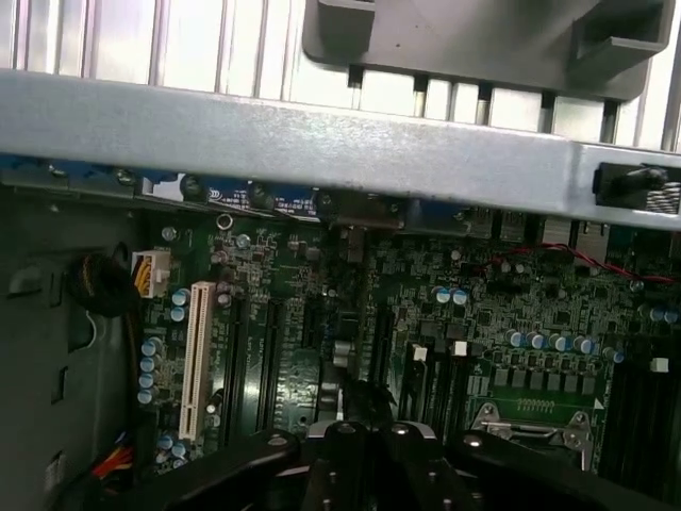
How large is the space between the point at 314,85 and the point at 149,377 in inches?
7.64

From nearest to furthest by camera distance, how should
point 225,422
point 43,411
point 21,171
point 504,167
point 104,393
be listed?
point 504,167
point 21,171
point 43,411
point 104,393
point 225,422

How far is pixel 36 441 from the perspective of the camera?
16.8cm

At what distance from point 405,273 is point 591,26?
0.173 meters

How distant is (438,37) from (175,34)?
0.516ft

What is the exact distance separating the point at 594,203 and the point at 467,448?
6.3 centimetres

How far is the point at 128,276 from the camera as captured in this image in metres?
0.204

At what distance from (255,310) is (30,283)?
0.358 feet

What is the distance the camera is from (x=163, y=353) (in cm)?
23.6

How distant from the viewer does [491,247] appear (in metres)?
0.237

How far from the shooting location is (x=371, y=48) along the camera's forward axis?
0.807 ft

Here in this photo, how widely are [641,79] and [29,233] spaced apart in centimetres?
32.8

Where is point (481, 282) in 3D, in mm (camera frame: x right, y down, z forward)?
(81, 13, 240)

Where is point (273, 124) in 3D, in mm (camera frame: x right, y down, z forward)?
(-13, -28, 85)

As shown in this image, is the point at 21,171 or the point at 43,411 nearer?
the point at 21,171

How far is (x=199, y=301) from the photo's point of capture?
22.6cm

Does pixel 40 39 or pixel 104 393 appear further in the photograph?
pixel 40 39

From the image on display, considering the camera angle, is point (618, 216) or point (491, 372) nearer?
point (618, 216)

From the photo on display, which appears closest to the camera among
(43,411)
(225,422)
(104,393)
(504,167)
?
(504,167)

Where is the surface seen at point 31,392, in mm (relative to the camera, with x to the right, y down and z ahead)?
(-120, 51, 161)

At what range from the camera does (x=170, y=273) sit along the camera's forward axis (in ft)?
0.768

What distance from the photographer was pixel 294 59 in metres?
0.251

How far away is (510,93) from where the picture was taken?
25.5 centimetres
